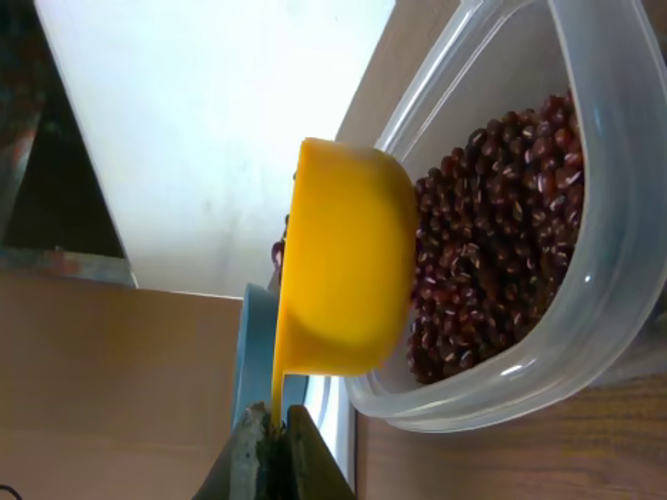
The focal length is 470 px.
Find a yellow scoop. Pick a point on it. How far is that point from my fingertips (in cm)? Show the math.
Where the fingertips would meet: pixel (281, 426), depth ≈ 9.5 cm
Yellow scoop: pixel (349, 252), depth ≈ 10.2 cm
Ahead = object depth - fingertip depth = 10.2 - 9.5 = 0.7 cm
Right of the fingertips ≈ 1.5 cm
Down from the fingertips ≈ -3.6 cm
Distance = sqrt(ahead^2 + right^2 + down^2) = sqrt(0.7^2 + 1.5^2 + (-3.6)^2) = 4.0 cm
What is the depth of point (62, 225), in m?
1.315
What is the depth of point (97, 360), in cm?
123.1
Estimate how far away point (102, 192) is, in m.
0.874
